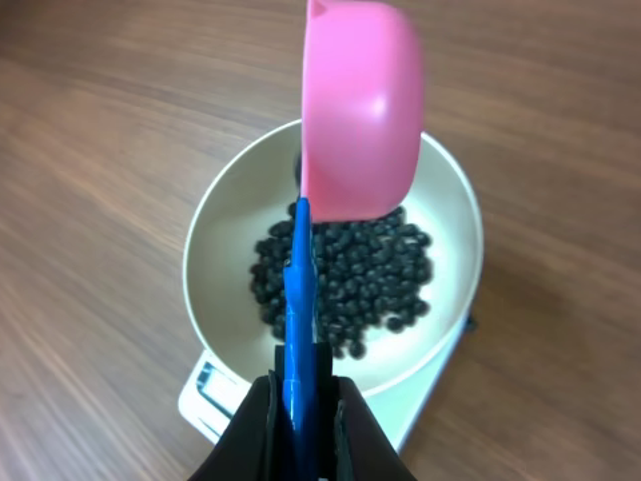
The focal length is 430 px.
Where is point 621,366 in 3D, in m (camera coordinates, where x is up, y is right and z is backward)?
(-0.075, 0.179, -0.261)

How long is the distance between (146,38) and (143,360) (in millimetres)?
395

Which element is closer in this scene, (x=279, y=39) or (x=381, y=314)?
(x=381, y=314)

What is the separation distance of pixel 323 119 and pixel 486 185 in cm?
23.8

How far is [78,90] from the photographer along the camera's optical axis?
1.747ft

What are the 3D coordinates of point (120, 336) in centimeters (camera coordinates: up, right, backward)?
(-8.5, -17.8, -37.8)

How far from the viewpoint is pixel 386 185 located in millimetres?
133

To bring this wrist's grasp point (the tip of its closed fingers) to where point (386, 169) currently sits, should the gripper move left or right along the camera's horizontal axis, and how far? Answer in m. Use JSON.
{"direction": "right", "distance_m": 0.023}

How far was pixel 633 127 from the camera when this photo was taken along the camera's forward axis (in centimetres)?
30.9

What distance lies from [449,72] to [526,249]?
168 millimetres

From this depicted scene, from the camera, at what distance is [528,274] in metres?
0.296

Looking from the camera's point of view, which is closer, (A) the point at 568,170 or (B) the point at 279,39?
(A) the point at 568,170

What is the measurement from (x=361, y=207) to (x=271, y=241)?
0.563 ft

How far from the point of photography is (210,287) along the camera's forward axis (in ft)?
0.873

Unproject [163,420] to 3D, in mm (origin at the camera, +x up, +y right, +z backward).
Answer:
(-142, -124, -337)

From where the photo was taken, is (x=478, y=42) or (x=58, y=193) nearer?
(x=478, y=42)

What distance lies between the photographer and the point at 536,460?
257mm

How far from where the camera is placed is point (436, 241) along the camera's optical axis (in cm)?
27.6

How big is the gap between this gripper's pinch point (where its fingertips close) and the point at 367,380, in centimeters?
14.3

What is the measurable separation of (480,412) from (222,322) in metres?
0.171

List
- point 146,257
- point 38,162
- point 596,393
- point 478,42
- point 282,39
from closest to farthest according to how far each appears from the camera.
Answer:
point 596,393, point 478,42, point 146,257, point 282,39, point 38,162

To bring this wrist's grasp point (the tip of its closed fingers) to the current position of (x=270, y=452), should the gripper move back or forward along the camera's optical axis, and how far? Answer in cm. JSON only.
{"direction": "back", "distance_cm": 2.7}

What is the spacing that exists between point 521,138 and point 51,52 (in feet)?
2.007

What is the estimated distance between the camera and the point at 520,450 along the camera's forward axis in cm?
26.1

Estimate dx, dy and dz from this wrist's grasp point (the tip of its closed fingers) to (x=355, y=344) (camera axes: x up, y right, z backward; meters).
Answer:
(-0.029, 0.025, -0.175)

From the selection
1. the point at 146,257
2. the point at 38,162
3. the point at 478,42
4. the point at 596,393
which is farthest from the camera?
the point at 38,162

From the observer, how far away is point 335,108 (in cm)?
12.2
